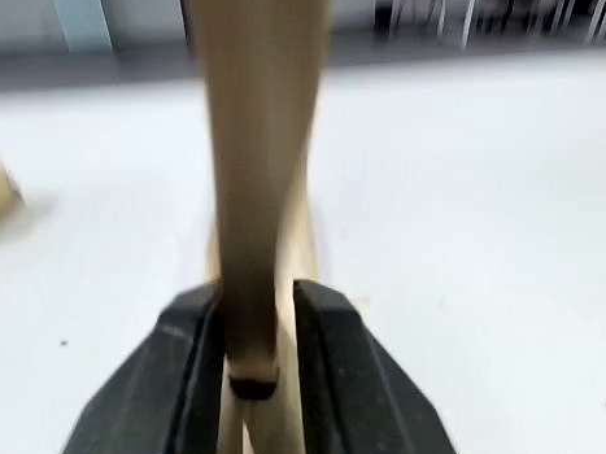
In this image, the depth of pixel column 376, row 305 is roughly 14cm.
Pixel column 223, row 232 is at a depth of 7cm.
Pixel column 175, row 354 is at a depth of 6cm.
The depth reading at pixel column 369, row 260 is 16cm.
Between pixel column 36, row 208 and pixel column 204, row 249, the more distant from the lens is pixel column 36, row 208.
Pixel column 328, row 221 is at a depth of 18cm.
